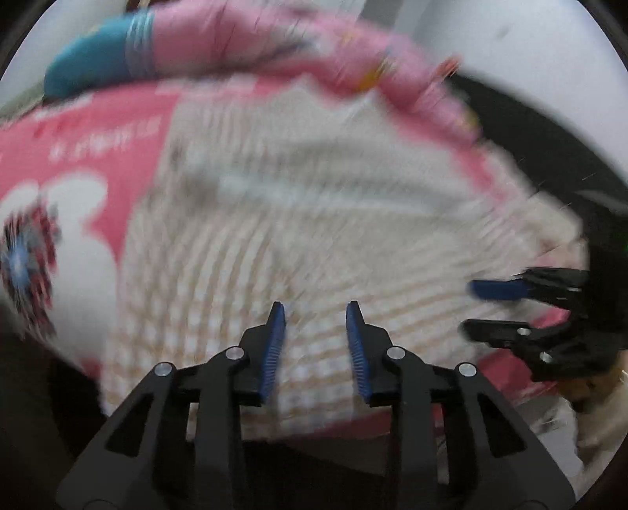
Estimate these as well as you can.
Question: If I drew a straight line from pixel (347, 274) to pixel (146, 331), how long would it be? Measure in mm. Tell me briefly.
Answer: As the crow flies, pixel (347, 274) to pixel (146, 331) is 128 millimetres.

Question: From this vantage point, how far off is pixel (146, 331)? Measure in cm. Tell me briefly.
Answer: Pixel (146, 331) sits 9.8 centimetres from the camera.

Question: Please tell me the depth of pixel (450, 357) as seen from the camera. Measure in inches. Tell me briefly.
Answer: The distance from the camera to pixel (450, 357) is 5.4 inches.

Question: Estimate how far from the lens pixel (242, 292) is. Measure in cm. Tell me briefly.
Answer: From where the picture was taken, pixel (242, 292) is about 12.9 centimetres away.

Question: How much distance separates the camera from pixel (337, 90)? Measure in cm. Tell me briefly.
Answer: Relative to the camera, pixel (337, 90) sits at a depth of 62.4 centimetres.

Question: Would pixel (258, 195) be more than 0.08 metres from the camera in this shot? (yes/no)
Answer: Yes

